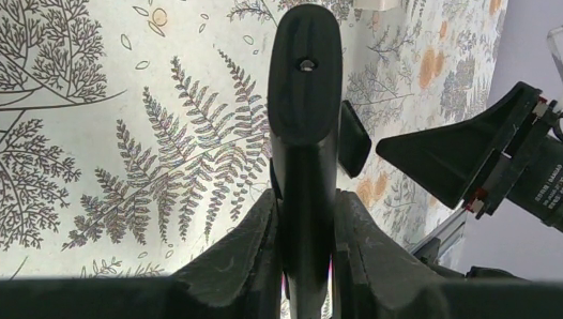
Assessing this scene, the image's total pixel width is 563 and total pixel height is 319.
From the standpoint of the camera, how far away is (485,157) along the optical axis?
30.6 cm

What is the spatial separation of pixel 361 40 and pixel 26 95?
0.806ft

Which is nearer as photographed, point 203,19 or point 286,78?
point 286,78

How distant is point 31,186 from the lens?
0.171 meters

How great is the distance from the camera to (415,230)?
60.1cm

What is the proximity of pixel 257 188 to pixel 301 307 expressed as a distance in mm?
153

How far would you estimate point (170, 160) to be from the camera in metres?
0.221

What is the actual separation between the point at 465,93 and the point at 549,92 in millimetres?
223

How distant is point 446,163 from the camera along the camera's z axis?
0.330 m

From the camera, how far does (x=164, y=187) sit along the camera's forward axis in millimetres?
222

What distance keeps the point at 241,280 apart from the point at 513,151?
0.283 m

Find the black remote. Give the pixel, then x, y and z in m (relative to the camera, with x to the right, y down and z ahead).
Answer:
(303, 105), at (0.004, -0.010, 0.085)

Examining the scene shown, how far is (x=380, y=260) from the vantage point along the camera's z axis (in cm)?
8.5

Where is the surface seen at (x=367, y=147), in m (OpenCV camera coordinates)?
(0.072, -0.010, 0.375)

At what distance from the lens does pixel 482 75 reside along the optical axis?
2.335 feet

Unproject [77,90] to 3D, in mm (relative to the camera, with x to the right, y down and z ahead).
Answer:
(-75, -26, 175)

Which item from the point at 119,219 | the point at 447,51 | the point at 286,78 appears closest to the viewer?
the point at 286,78

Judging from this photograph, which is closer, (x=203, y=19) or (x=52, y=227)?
(x=52, y=227)
